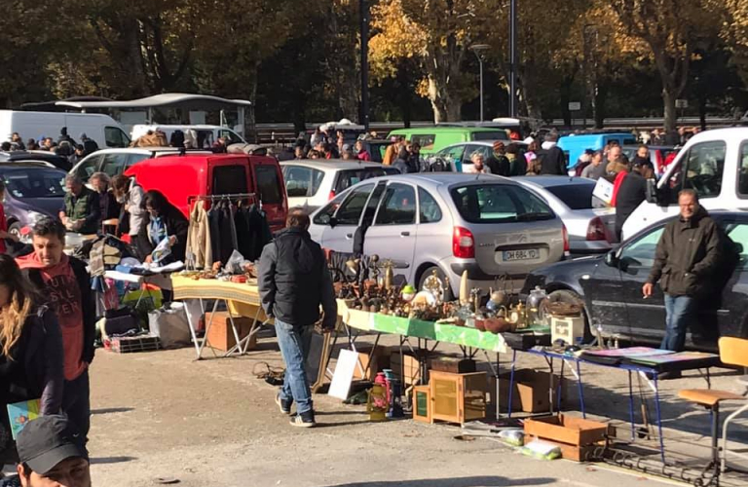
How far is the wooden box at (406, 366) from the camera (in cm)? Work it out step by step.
Edges: (407, 352), (407, 385)
Real span ≈ 27.5 cm
Apparent span = 385 - 352 = 33 px
Focal length ≈ 1200 px
Distance = focal length × real span / apparent span = 1200 × 27.5 / 33 = 1000.0 cm
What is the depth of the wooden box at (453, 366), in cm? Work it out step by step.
Edges: (429, 363), (476, 366)
Real span ≈ 36.8 cm
Apparent span = √((476 - 429)² + (366 - 363)²) = 47 px
Distance = focal length × real span / apparent span = 1200 × 36.8 / 47 = 939.6 cm
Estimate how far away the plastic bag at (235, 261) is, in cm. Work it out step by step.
Edges: (237, 250), (225, 273)
Real span ≈ 26.1 cm
Apparent span = √((237 - 225)² + (273 - 250)²) = 26 px
Distance = focal length × real span / apparent span = 1200 × 26.1 / 26 = 1204.6 cm
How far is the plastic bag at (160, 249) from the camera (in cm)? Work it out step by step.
Edges: (152, 261), (172, 244)
Real span ≈ 30.0 cm
Apparent span = √((172 - 152)² + (261 - 244)²) = 26 px
Distance = focal length × real span / apparent span = 1200 × 30.0 / 26 = 1384.6 cm
